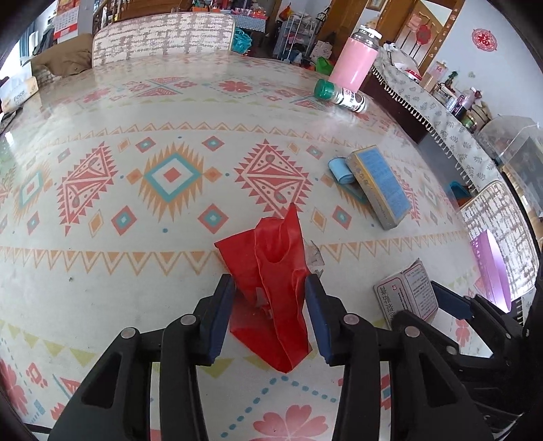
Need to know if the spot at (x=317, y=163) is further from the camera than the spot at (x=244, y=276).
yes

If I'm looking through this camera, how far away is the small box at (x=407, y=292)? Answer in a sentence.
The scene depth at the small box at (x=407, y=292) is 0.119 m.

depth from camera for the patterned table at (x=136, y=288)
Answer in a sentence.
The patterned table at (x=136, y=288) has a depth from the camera of 0.109 m.

